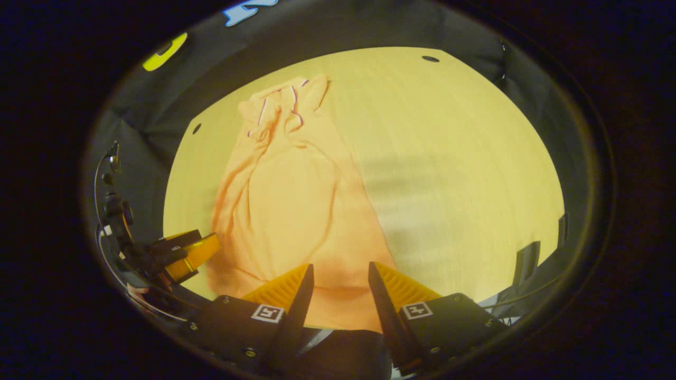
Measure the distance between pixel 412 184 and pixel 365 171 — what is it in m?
0.07

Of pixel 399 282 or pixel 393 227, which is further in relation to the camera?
pixel 393 227

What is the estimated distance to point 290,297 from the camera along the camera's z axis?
3.37 inches

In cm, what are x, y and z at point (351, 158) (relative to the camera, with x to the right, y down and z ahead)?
(1.9, -6.2, 25.4)

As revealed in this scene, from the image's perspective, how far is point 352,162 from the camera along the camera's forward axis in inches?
9.90

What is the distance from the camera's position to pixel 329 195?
23.8 centimetres

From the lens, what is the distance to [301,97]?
1.044 feet

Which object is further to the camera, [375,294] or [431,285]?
[431,285]

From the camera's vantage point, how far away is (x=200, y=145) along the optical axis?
0.39 m

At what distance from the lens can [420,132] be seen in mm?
239

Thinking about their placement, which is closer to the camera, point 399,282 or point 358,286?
point 399,282

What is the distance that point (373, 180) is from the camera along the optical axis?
233mm

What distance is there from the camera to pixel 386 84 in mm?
299

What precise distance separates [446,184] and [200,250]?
394 millimetres

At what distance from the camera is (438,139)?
0.23 metres

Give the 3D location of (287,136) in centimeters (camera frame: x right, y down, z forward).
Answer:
(-9.7, -12.3, 29.2)

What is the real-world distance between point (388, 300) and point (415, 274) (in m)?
0.12

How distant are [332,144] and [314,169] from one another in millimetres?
57

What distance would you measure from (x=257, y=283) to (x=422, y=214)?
27.4 centimetres

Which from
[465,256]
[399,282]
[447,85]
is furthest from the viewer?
[447,85]

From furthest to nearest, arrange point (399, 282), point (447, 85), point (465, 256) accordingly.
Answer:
point (447, 85), point (465, 256), point (399, 282)

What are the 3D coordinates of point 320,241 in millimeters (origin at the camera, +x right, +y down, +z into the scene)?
(-24, 71, 216)

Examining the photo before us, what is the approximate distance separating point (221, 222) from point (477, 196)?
0.44m
